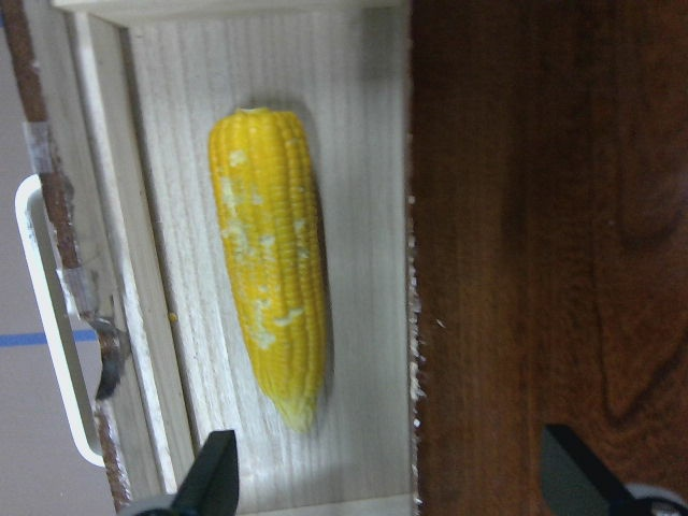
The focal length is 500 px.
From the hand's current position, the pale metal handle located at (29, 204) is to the left.
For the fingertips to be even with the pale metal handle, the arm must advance 3.5 inches.
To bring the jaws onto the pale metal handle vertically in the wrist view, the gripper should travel 2.9 inches up.
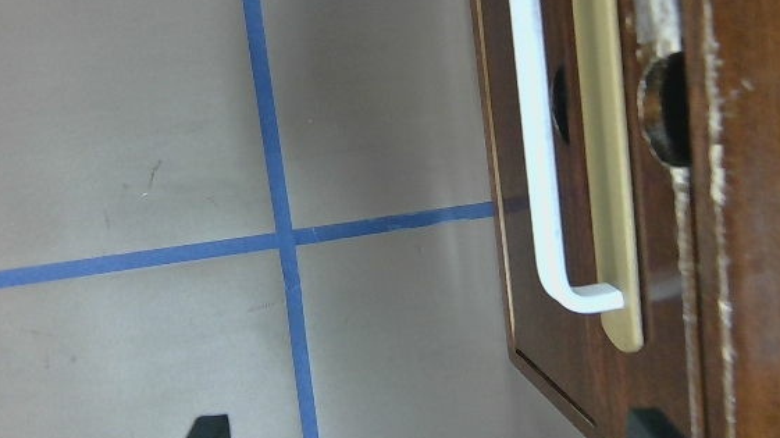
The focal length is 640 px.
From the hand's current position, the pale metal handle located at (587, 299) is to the right.
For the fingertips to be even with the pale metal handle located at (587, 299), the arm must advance 4.0 inches.
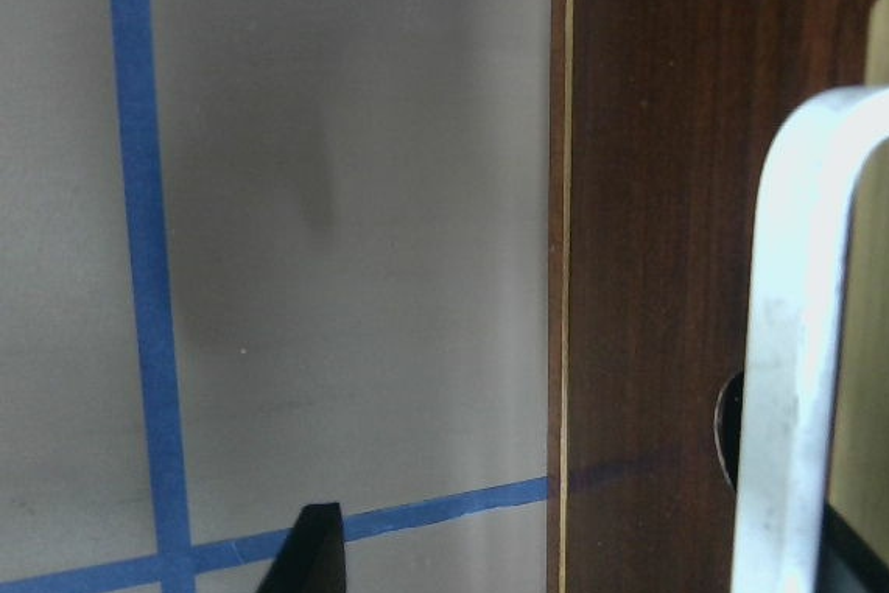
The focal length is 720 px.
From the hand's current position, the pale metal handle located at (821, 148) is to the right.
